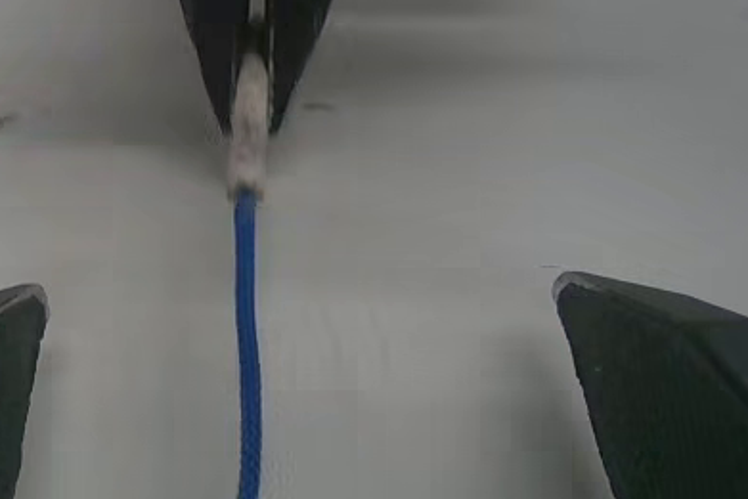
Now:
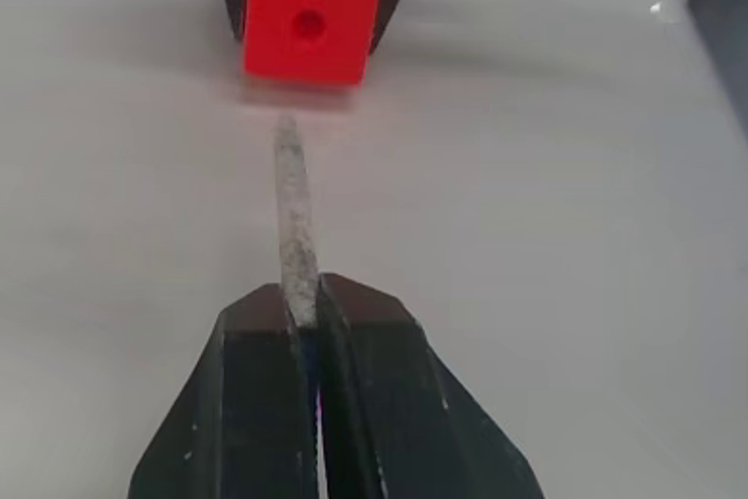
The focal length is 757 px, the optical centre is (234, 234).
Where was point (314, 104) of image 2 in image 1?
out of view
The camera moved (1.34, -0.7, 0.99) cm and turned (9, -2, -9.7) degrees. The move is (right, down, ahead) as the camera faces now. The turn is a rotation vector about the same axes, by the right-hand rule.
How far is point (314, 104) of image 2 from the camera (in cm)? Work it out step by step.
In image 1: out of view, so can't triangulate
Depth by eye ≈ 18.8 cm
